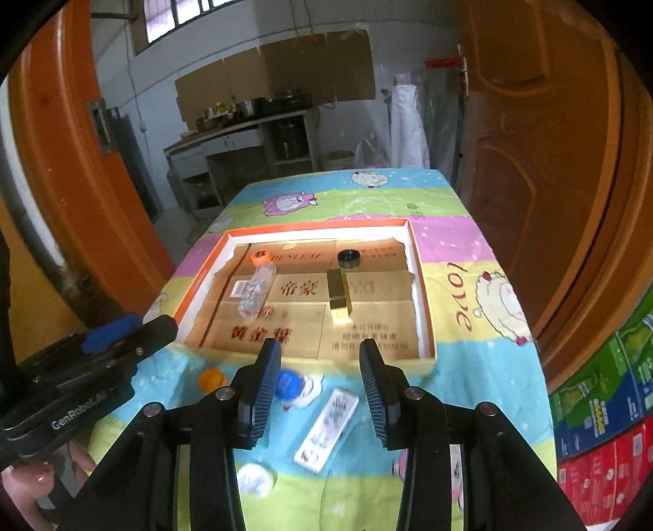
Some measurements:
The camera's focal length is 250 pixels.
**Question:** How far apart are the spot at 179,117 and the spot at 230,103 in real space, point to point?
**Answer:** About 58.9cm.

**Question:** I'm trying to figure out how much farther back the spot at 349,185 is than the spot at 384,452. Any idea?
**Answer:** About 37.3cm.

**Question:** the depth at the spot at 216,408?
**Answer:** About 7.0cm.

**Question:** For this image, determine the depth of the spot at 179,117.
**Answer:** About 180.8cm.

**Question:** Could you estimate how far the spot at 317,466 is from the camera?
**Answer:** About 16.2cm.

